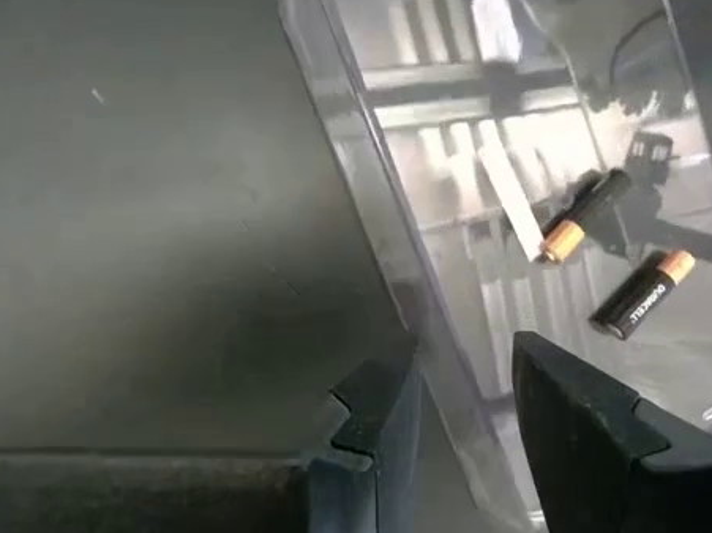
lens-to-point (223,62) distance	17.5cm
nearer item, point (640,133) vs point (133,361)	Point (133,361)
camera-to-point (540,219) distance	19.3cm
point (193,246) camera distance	17.4cm
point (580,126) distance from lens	19.6cm
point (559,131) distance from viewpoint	19.4cm
